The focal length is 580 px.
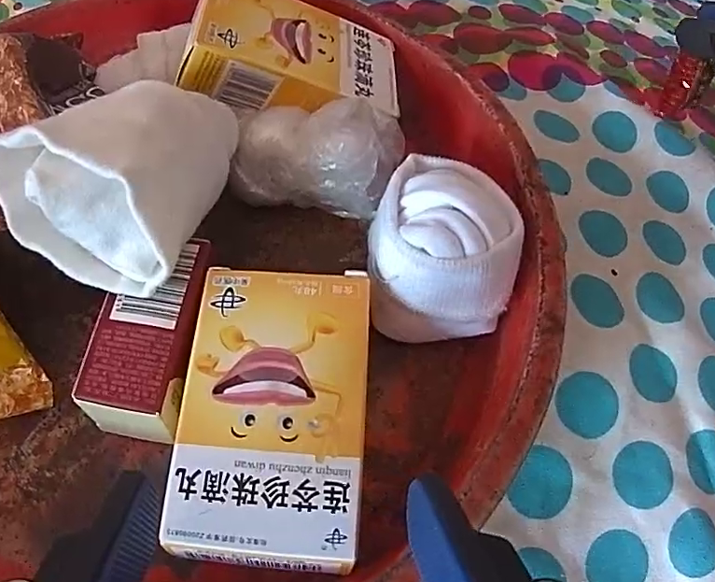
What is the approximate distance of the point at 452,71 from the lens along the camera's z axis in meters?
0.227

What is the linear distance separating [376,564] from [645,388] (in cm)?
12.1

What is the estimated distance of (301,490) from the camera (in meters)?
0.138

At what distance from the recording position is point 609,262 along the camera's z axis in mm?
225

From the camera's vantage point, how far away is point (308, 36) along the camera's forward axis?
216 mm

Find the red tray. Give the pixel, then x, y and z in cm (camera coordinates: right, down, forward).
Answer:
(525, 207), at (5.9, -2.9, 19.3)

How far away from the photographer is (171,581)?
14.8 centimetres

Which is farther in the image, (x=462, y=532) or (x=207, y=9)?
(x=207, y=9)

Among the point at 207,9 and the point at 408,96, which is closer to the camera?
the point at 207,9

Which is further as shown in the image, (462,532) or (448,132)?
(448,132)

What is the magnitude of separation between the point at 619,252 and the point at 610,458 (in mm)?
91

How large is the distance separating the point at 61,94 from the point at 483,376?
0.205m

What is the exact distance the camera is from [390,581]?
0.120m

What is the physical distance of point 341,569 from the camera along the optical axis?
13.3 centimetres

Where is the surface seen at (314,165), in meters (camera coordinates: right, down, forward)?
(-0.014, -0.043, 0.194)

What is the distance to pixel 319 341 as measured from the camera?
0.533ft

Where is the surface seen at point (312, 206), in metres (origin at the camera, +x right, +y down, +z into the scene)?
(-0.017, -0.031, 0.213)

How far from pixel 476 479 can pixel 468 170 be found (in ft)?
0.345
